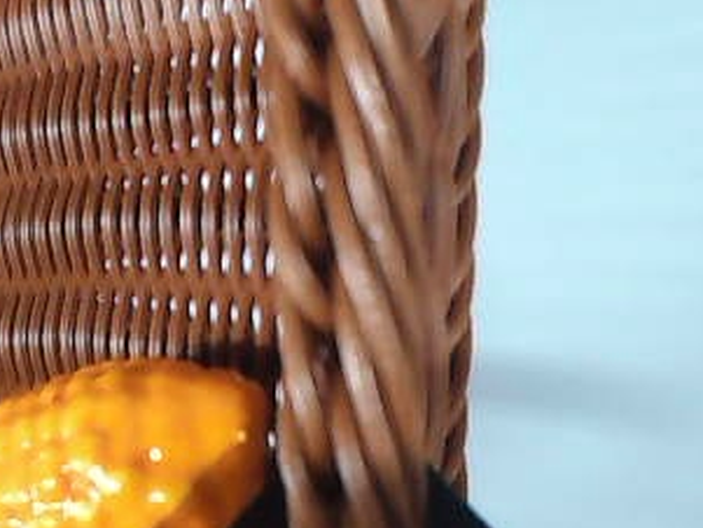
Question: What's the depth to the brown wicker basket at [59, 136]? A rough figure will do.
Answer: 22 centimetres

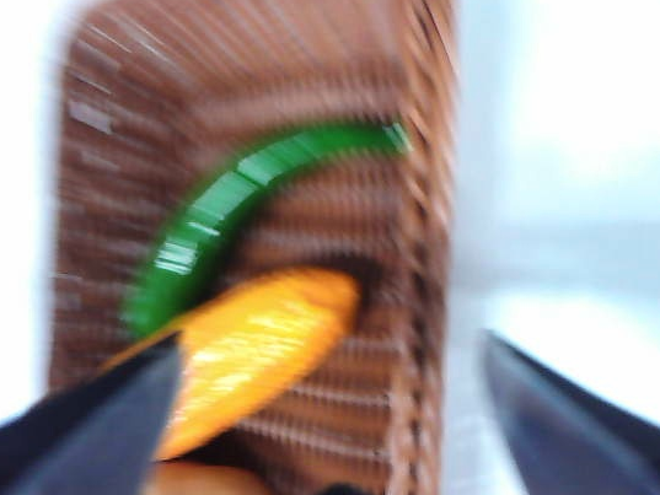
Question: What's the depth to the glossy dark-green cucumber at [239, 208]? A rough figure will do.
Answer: 23 centimetres

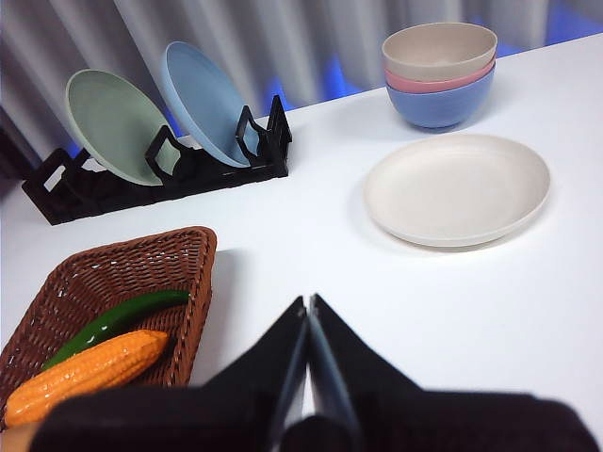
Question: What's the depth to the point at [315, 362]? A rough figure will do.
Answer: 11 centimetres

